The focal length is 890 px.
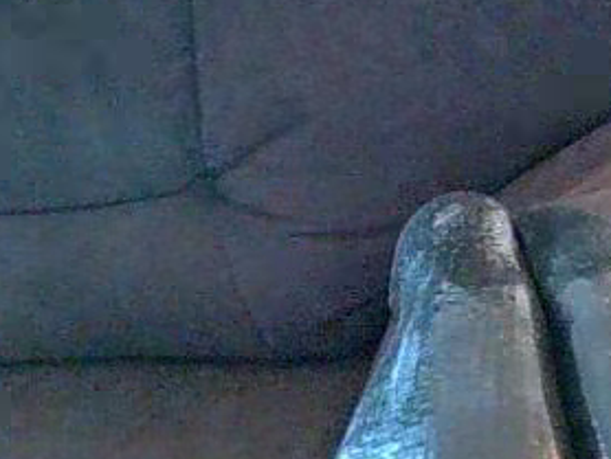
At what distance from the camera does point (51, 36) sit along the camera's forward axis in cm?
58.3

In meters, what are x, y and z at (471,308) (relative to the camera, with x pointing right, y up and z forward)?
(0.013, -0.006, 0.067)

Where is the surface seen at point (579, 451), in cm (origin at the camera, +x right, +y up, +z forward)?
(1.8, -1.5, 5.8)

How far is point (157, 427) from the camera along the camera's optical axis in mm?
528

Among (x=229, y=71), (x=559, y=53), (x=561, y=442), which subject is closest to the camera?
(x=561, y=442)

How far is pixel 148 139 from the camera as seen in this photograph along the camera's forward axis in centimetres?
57.8

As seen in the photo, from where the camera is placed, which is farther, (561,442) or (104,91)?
(104,91)

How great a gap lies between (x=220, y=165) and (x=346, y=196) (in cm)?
8.3

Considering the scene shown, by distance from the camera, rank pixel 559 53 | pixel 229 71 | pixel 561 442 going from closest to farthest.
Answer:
1. pixel 561 442
2. pixel 559 53
3. pixel 229 71

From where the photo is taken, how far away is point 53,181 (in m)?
0.638

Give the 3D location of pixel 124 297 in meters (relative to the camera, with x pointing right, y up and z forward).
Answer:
(-0.125, -0.047, 0.641)

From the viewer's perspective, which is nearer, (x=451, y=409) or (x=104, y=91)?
(x=451, y=409)

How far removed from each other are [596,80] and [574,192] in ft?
0.234

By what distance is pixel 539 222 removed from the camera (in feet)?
0.281

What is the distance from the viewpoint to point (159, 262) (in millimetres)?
615

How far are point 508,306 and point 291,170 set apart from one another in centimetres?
46.9

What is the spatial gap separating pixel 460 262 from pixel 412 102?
1.374 ft

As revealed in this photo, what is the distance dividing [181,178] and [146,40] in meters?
0.087

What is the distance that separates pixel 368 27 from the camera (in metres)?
0.480

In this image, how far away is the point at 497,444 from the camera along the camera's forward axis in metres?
0.055

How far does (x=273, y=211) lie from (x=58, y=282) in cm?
20.7

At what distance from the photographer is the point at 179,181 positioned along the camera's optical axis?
57.8 centimetres
